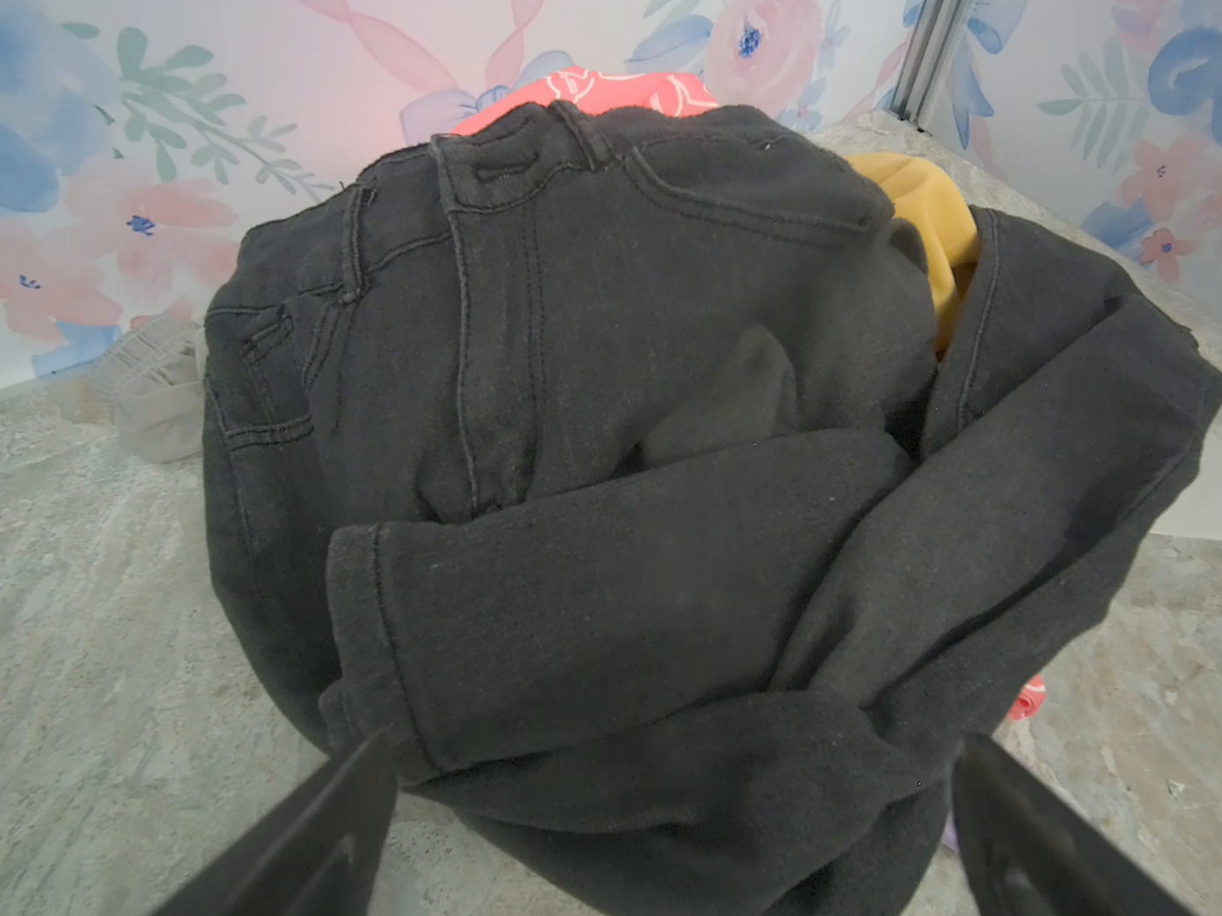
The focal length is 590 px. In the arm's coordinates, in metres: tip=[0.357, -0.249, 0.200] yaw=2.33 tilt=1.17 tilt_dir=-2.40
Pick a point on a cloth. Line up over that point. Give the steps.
Cloth: at (605, 539)
Spot straight below the gripper: (649, 862)
Error right in the image ≈ -0.015 m
Error up in the image ≈ 0.068 m
Image right, in the arm's axes = (cos(yaw), sin(yaw)) = (cos(2.33), sin(2.33)) = (-0.688, 0.725)
Image up, in the arm's axes = (-sin(yaw), cos(yaw)) = (-0.725, -0.688)
Move = error right × image right + error up × image up = -0.015 × (-0.688, 0.725) + 0.068 × (-0.725, -0.688) = (-0.039, -0.058) m
New position = tip + move = (0.357, -0.249) + (-0.039, -0.058) = (0.318, -0.307) m
Distance to move = √((-0.039)² + (-0.058)²) = 0.070 m
Already lined up (within 0.02 m)? 0.070 ≥ 0.02, so no
